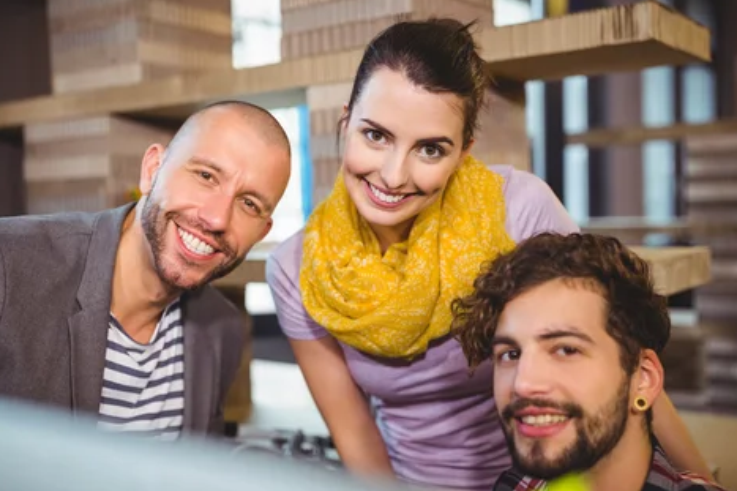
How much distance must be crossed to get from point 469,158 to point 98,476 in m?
1.17

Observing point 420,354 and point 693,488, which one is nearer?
point 693,488

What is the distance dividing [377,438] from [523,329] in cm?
56

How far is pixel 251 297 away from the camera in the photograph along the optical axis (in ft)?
11.5

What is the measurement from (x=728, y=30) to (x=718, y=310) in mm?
4941

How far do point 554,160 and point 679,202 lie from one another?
2.31 m

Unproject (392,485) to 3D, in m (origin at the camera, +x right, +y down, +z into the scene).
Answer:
(0.01, 0.09, 0.30)

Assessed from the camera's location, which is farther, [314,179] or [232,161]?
[314,179]

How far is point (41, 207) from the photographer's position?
7.64ft

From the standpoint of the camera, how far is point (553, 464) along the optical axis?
951 millimetres

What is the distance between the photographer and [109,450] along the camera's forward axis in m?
0.33

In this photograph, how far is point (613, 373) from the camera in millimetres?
1012

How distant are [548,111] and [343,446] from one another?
3.76 m

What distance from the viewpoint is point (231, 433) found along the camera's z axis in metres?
1.95

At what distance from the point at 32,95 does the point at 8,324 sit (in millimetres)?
1579

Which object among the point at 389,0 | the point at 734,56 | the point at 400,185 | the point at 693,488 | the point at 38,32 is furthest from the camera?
the point at 734,56

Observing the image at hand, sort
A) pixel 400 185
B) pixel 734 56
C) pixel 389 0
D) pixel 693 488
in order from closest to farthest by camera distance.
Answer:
1. pixel 693 488
2. pixel 400 185
3. pixel 389 0
4. pixel 734 56

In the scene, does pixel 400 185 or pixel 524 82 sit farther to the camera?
pixel 524 82

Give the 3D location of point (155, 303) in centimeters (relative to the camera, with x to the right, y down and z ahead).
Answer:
(-36, 10, 140)

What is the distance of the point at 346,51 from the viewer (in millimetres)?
1661

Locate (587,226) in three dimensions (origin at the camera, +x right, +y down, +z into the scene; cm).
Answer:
(88, -8, 335)

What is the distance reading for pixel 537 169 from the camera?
491 centimetres

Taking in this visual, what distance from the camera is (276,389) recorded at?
266cm
